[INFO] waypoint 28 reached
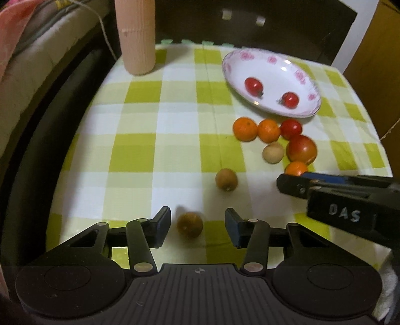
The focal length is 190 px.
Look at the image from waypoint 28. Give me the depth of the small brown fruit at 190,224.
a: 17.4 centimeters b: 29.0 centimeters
a
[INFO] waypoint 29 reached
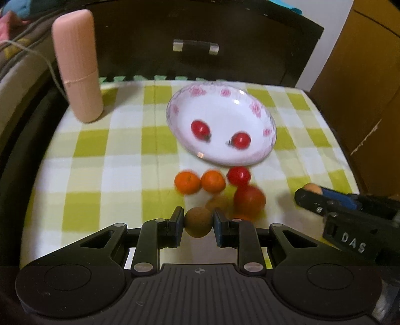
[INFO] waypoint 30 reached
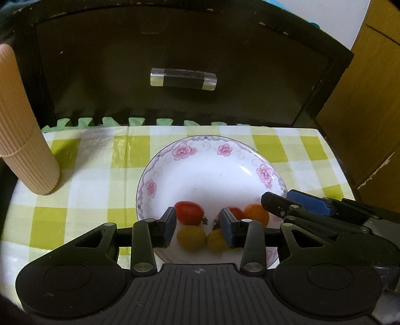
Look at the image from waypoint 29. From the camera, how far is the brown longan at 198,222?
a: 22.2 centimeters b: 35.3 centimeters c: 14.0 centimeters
c
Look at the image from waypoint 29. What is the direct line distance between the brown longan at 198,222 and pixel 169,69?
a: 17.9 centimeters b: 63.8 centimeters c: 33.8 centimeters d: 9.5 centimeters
c
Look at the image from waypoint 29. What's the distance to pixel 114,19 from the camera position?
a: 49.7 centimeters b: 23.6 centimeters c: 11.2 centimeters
b
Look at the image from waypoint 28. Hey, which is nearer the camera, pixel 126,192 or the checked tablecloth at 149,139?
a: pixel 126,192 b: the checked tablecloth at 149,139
a
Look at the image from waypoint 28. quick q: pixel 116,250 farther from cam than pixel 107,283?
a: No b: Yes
b
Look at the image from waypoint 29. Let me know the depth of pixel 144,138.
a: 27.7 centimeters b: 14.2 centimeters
a
